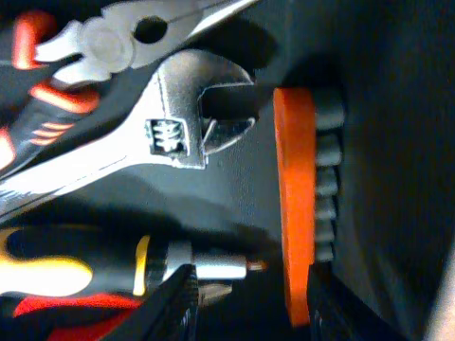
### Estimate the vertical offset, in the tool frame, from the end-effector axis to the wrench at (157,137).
1.3 inches up

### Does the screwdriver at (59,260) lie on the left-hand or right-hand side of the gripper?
Left

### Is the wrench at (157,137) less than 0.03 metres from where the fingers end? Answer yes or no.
No

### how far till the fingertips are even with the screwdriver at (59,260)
0.8 inches

